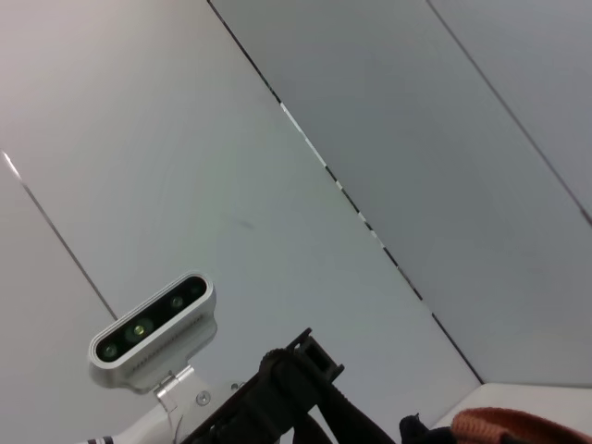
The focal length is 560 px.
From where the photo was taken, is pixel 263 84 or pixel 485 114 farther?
pixel 263 84

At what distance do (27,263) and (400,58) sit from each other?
2.021 ft

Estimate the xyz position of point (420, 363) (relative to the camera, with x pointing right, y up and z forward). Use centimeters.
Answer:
(20.0, -23.8, 95.4)

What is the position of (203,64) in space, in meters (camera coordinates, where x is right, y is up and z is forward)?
(-0.170, 0.275, 0.974)

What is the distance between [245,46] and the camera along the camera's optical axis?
3.281 feet

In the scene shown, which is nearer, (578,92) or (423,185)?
(578,92)

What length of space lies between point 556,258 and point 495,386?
0.891 feet

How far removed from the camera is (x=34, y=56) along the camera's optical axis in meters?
0.91

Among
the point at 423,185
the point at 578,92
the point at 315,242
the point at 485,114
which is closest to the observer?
the point at 578,92

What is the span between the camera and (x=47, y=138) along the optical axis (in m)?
0.89

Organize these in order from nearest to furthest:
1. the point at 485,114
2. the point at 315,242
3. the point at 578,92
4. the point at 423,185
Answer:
1. the point at 578,92
2. the point at 485,114
3. the point at 423,185
4. the point at 315,242

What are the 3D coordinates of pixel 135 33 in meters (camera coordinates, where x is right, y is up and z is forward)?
(-0.282, 0.320, 0.955)

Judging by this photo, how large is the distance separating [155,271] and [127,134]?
0.754 ft

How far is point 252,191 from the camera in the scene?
3.108 ft

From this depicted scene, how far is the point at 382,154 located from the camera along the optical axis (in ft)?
2.81

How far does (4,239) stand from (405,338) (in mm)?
655

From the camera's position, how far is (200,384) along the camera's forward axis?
0.37 metres

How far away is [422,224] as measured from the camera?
0.86 m

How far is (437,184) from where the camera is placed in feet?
2.62

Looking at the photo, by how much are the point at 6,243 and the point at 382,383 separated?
2.055 feet

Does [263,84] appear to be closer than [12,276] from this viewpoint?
No

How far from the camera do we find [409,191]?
2.791ft

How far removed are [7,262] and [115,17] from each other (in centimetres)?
43.8
